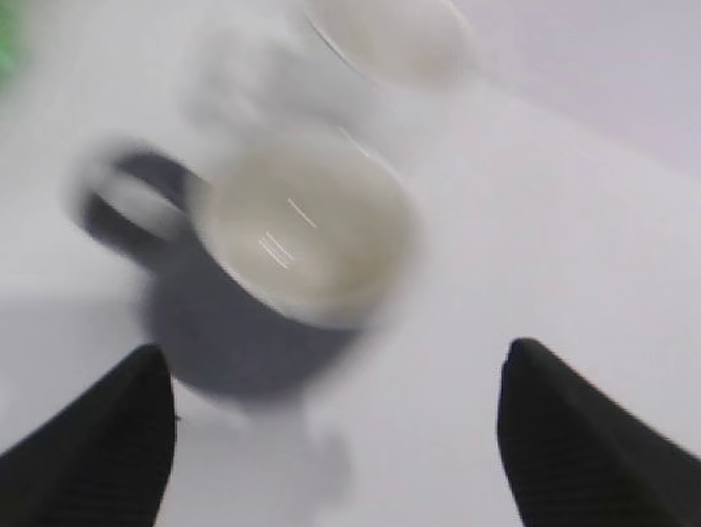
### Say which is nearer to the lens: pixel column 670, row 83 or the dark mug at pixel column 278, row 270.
dark mug at pixel column 278, row 270

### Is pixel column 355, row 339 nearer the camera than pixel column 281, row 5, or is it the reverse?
pixel column 355, row 339

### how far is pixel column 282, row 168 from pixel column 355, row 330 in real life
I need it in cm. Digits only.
8.9

